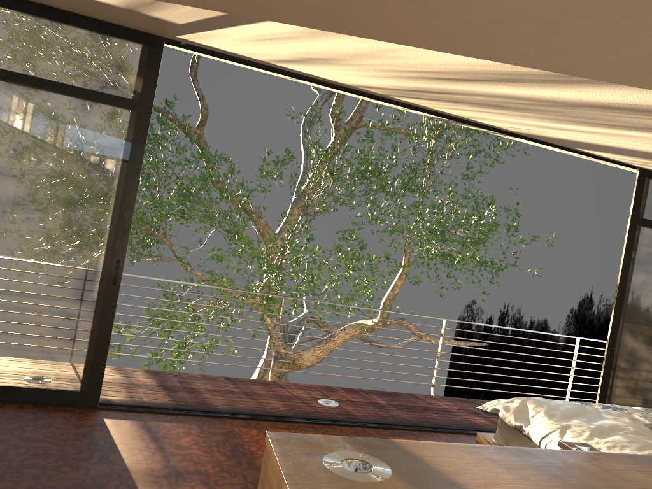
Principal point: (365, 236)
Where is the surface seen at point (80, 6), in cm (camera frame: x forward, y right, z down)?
(321, -162, -131)

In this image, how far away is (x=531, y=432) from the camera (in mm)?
3348

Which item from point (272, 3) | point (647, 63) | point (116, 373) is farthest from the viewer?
point (116, 373)

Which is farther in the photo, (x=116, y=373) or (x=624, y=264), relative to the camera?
(x=624, y=264)

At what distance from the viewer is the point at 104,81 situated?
3623mm

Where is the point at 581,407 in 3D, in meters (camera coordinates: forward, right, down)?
(3.68, 1.41, 1.12)

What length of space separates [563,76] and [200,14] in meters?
1.60

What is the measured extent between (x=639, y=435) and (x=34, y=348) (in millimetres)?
3703

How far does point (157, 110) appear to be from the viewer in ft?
37.1

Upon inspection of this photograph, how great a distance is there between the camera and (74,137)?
3.59 meters

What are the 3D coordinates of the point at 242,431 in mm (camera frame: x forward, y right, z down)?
(3784, -825, 1313)

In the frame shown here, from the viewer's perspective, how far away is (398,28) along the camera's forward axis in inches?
79.7

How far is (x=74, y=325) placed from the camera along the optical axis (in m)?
3.64

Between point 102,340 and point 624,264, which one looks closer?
point 102,340

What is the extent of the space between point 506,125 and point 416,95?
91 cm

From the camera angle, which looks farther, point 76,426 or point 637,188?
point 637,188

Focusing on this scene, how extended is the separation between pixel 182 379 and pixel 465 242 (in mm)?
5149

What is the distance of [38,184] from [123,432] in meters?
1.63

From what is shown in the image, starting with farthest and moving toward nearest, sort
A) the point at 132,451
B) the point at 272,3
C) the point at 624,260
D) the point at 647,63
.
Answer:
1. the point at 624,260
2. the point at 132,451
3. the point at 272,3
4. the point at 647,63

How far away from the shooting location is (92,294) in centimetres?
367

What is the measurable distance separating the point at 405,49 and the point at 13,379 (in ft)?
10.4

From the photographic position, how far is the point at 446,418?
4892mm

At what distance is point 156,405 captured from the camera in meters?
3.96
